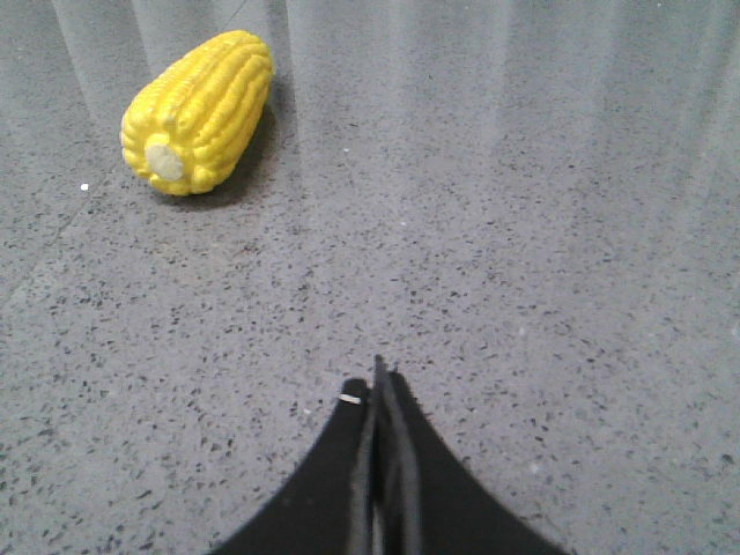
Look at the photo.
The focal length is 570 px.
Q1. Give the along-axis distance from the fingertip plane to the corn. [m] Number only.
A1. 0.164

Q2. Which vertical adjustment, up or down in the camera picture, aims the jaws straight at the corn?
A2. up

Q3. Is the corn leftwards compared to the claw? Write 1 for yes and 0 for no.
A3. 1

